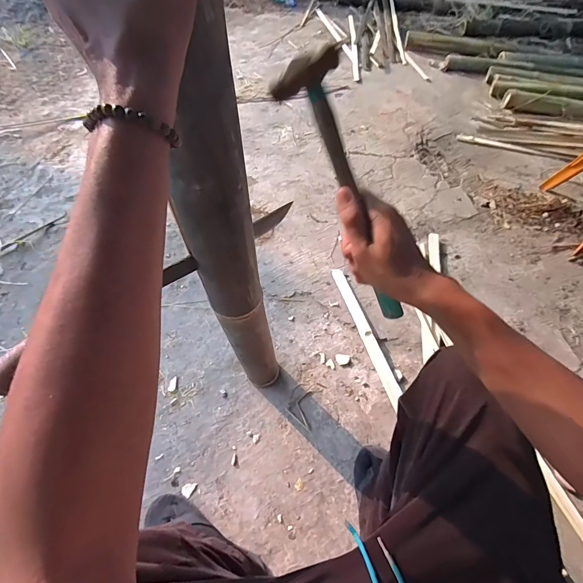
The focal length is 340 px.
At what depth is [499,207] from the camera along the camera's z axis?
1340mm

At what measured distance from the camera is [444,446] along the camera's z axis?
17.84 inches

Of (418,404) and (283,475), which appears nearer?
(418,404)

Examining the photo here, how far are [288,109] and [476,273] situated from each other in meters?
1.214

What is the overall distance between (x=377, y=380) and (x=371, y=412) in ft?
0.296

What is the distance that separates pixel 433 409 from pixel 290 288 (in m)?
0.691

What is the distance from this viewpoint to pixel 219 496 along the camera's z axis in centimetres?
79.2

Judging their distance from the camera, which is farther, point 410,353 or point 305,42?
point 305,42

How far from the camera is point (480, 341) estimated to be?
0.318m

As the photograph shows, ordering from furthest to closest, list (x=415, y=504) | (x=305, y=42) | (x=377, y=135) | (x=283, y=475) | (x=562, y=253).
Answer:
(x=305, y=42)
(x=377, y=135)
(x=562, y=253)
(x=283, y=475)
(x=415, y=504)

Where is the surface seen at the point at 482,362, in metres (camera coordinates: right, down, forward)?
(0.180, 0.067, 0.323)

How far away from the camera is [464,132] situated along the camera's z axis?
1673 millimetres

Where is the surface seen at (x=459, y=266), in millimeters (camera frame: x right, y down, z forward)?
(576, -87, 1180)

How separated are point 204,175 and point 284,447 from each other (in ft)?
2.387

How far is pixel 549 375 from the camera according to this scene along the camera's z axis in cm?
28.8

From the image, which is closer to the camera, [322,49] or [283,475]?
[322,49]

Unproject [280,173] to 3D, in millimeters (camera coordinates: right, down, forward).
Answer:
(-45, -501, 1455)

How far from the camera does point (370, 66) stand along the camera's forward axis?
2029 mm

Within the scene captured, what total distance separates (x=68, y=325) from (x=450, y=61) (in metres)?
2.611

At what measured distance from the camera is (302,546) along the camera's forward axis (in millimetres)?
743

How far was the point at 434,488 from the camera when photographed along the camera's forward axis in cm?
44.0

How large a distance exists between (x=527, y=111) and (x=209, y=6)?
226.6cm

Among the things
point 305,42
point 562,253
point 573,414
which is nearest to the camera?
point 573,414
